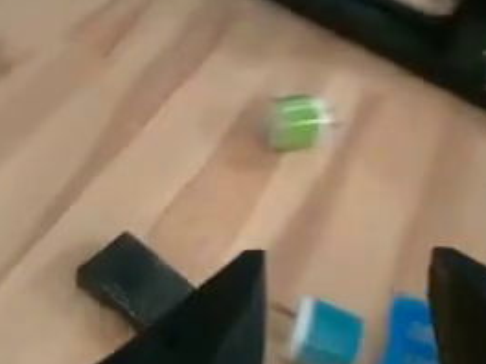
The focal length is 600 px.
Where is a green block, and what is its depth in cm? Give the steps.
Pixel: (302, 122)
Edge pixels: (267, 123), (334, 123)
Size in pixels = 334 − 267 = 67 px
Physical size ≈ 4.4 cm
Depth = focal length × physical size ÷ size in pixels = 600 × 4.4 ÷ 67 = 39.4 cm
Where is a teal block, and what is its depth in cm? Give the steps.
Pixel: (321, 335)
Edge pixels: (293, 329), (359, 349)
Size in pixels = √((359 − 293)² + (349 − 329)²) = 69 px
Physical size ≈ 3.4 cm
Depth = focal length × physical size ÷ size in pixels = 600 × 3.4 ÷ 69 = 29.6 cm
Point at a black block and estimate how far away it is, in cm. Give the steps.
Pixel: (137, 280)
Edge pixels: (112, 307), (156, 255)
Size in pixels = √((156 − 112)² + (307 − 255)²) = 68 px
Physical size ≈ 3.3 cm
Depth = focal length × physical size ÷ size in pixels = 600 × 3.3 ÷ 68 = 29.1 cm
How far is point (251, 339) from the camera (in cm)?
8.8
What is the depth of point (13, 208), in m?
0.315
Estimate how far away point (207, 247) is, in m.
0.336
